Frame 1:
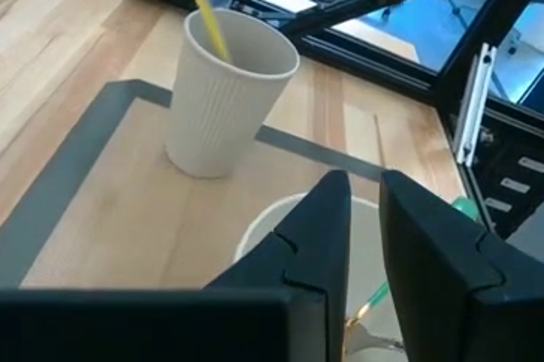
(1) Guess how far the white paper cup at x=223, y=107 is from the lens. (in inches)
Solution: I'd estimate 13.3 in.
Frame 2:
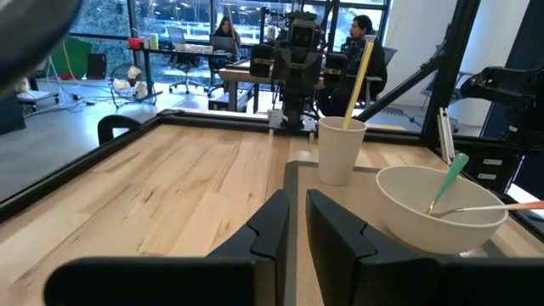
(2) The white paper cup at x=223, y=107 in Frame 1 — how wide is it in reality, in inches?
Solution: Close to 2.9 in.
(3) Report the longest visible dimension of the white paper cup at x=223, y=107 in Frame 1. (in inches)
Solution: Around 5.1 in long.
